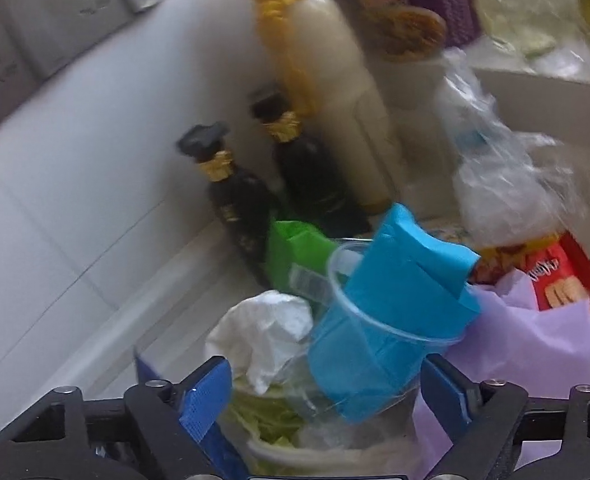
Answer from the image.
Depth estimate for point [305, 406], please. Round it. The distance from the camera to point [305, 406] is 8 inches.
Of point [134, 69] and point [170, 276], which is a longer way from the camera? Comparing point [170, 276] and point [134, 69], the more distant object is point [170, 276].
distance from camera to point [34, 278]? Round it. Point [34, 278] has a depth from the camera of 11 inches.
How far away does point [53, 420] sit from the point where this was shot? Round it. Point [53, 420] is at a depth of 3 inches.
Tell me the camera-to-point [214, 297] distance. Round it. The range from the camera to point [214, 297] is 14 inches.
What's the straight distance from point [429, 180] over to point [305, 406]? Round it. The estimated distance from point [305, 406] to point [429, 180] is 8 inches.
